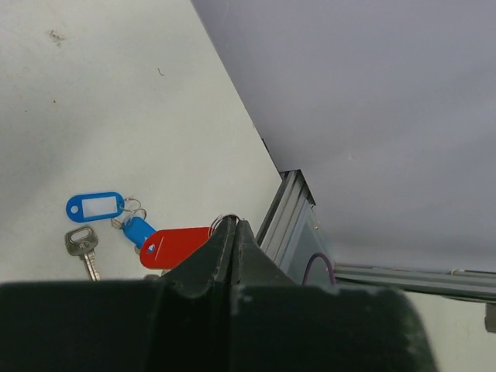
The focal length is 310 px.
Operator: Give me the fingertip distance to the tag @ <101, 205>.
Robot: 15.9 cm
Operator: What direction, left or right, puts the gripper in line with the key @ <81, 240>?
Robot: left
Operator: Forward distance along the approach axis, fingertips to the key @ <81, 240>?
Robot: 3.8 cm
